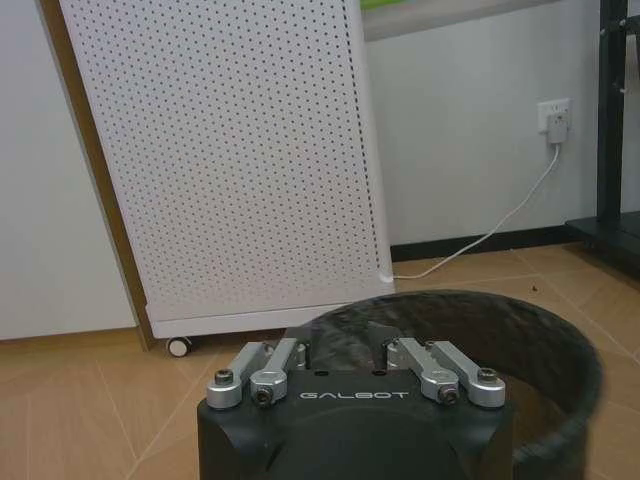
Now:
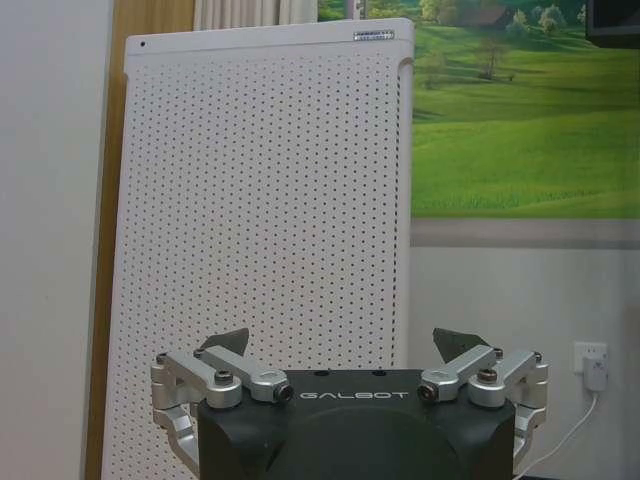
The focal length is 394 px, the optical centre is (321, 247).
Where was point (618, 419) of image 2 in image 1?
[578, 165]
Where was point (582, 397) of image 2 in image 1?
[546, 154]
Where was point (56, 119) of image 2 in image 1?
out of view
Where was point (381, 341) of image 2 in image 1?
[344, 97]
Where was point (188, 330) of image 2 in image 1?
[171, 133]
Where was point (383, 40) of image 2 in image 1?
out of view
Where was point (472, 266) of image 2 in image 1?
[435, 49]
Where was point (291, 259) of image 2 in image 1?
[246, 39]
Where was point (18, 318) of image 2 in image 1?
[17, 167]
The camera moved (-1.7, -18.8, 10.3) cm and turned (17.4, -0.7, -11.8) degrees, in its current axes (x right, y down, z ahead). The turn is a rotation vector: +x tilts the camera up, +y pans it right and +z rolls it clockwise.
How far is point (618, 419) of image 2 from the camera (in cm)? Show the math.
Match in image 1: (578, 165)
Lens distortion: small
Corrected for the turn = (578, 165) rotated by (-17.4, 0.7, 11.8) degrees = (585, 340)
Shift in y = 340 - 419 = -79 px
Pixels from centre = 340 - 247 = 93 px
Depth = (focal length × move down - pixels from centre × move ahead) / shift = (394 × (-18.8) - 93 × 10.3) / (-79) = (-7407.2 - 957.9) / (-79) = -8365.1 / (-79) = 105.9 cm
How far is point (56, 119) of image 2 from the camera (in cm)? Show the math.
Match in image 1: out of view, so can't triangulate
Estimated depth ≈ 80.5 cm
